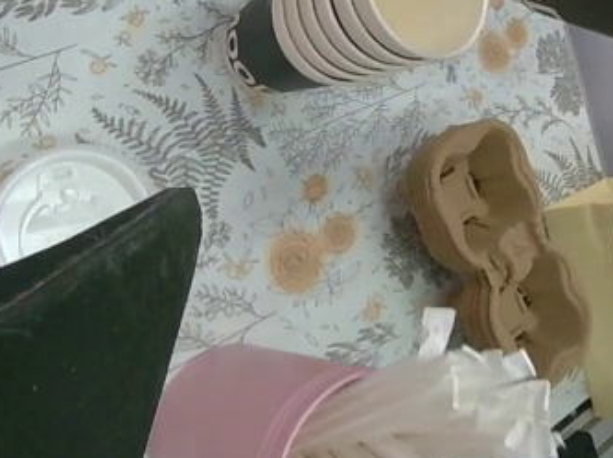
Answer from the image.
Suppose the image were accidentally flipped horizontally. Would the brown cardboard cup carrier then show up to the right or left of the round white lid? Left.
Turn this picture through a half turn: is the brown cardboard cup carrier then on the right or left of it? Left.
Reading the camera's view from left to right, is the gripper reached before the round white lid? No.
